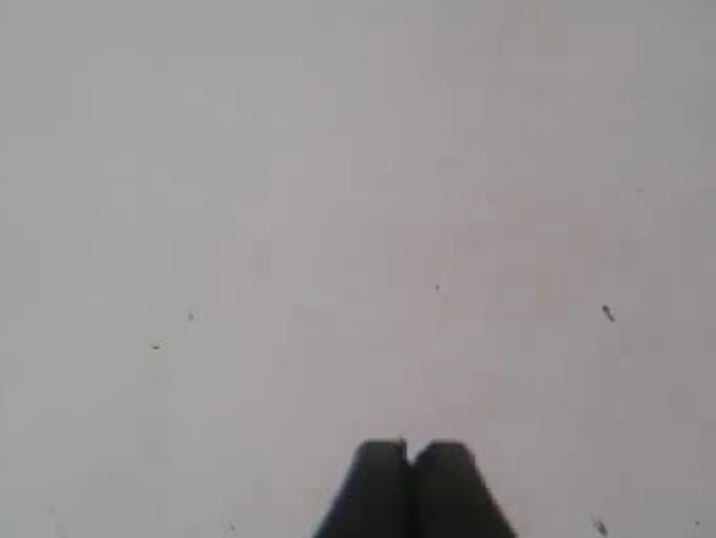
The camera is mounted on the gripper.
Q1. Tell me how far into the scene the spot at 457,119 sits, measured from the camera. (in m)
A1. Approximately 0.404 meters.

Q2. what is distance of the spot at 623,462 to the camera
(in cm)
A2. Approximately 27.6 centimeters.

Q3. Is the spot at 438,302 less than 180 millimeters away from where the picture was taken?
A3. No.

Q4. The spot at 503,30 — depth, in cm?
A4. Approximately 45.2 centimeters.

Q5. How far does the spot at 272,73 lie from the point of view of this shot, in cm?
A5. Approximately 44.2 centimeters.

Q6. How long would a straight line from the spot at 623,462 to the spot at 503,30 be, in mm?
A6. Approximately 238 millimeters.

